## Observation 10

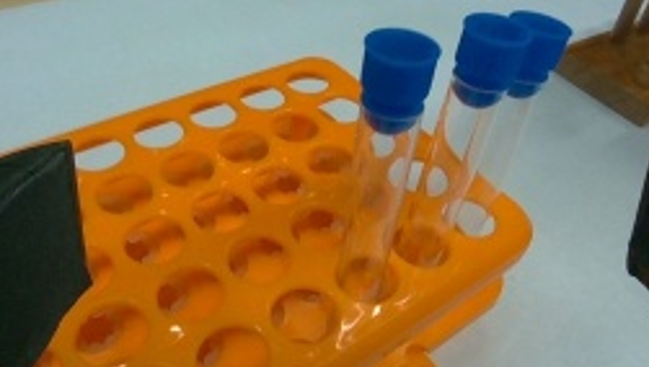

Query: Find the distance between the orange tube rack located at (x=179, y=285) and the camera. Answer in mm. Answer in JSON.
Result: {"estimate_mm": 162}
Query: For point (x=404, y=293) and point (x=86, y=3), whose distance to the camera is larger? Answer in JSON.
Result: {"estimate": "point (x=86, y=3)"}
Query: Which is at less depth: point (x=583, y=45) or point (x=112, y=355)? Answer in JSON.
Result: {"estimate": "point (x=112, y=355)"}
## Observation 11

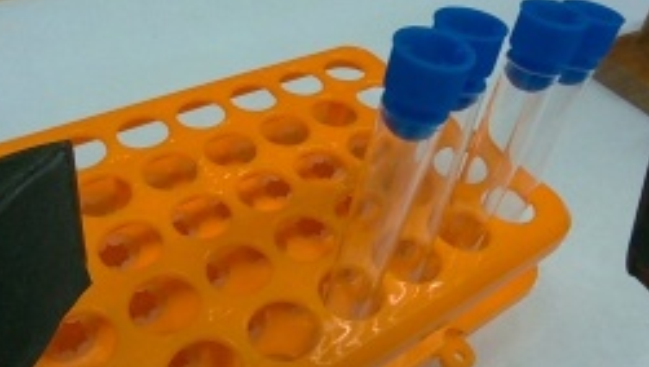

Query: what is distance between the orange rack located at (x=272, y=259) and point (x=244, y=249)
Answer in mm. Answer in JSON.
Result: {"estimate_mm": 10}
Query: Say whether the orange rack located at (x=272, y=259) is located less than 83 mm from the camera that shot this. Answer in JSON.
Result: {"estimate": false}
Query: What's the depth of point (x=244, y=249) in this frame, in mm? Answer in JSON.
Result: {"estimate_mm": 166}
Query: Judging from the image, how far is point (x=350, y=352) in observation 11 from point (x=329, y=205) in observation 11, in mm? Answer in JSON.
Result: {"estimate_mm": 51}
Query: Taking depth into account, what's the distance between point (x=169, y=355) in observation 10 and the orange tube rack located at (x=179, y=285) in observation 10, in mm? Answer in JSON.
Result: {"estimate_mm": 24}
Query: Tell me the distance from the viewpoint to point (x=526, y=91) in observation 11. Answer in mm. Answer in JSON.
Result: {"estimate_mm": 145}
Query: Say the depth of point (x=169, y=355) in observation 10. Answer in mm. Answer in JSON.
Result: {"estimate_mm": 143}
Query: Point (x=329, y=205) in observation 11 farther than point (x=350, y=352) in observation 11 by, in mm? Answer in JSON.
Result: {"estimate_mm": 36}
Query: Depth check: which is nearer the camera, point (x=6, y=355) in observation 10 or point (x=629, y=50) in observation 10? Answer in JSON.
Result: {"estimate": "point (x=6, y=355) in observation 10"}
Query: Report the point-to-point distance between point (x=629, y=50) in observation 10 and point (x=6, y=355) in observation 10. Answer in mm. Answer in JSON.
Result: {"estimate_mm": 380}
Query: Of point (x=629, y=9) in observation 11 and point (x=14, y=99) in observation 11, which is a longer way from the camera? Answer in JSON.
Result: {"estimate": "point (x=629, y=9) in observation 11"}
